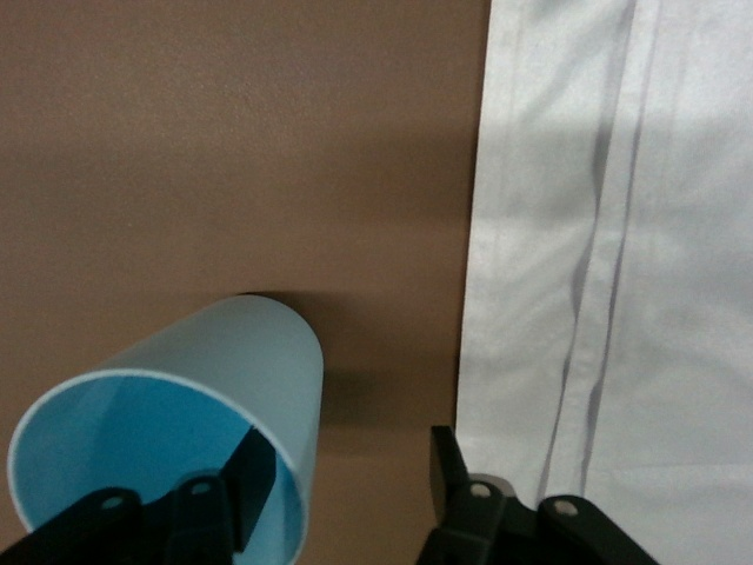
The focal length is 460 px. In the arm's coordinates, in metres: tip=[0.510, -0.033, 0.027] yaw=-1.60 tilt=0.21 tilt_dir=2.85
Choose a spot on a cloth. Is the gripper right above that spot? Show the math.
Cloth: at (635, 236)
Spot straight below the gripper: (360, 409)
Offset right in the image ~ 0.105 m
Offset up in the image ~ 0.075 m
Image right, in the arm's axes = (cos(yaw), sin(yaw)) = (cos(-1.60), sin(-1.60)) = (-0.029, -1.000)
Image up, in the arm's axes = (-sin(yaw), cos(yaw)) = (1.000, -0.029)
Move = offset right * image right + offset up * image up = 0.105 * (-0.029, -1.000) + 0.075 * (1.000, -0.029) = (0.072, -0.107) m
New position = tip + move = (0.510, -0.033) + (0.072, -0.107) = (0.582, -0.140) m
Distance to move = sqrt(0.072**2 + (-0.107)**2) = 0.129 m
Lined up (within 0.02 m)? 0.129 >= 0.02, so no
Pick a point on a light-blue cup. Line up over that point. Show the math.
Light-blue cup: at (235, 366)
Spot straight below the gripper: (360, 409)
Offset right in the image ~ -0.024 m
Offset up in the image ~ 0.053 m
Image right, in the arm's axes = (cos(yaw), sin(yaw)) = (cos(-1.60), sin(-1.60)) = (-0.029, -1.000)
Image up, in the arm's axes = (-sin(yaw), cos(yaw)) = (1.000, -0.029)
Move = offset right * image right + offset up * image up = -0.024 * (-0.029, -1.000) + 0.053 * (1.000, -0.029) = (0.054, 0.022) m
New position = tip + move = (0.510, -0.033) + (0.054, 0.022) = (0.564, -0.011) m
Distance to move = sqrt(0.054**2 + 0.022**2) = 0.058 m
Lined up before the move (within 0.02 m)? 0.058 >= 0.02, so no
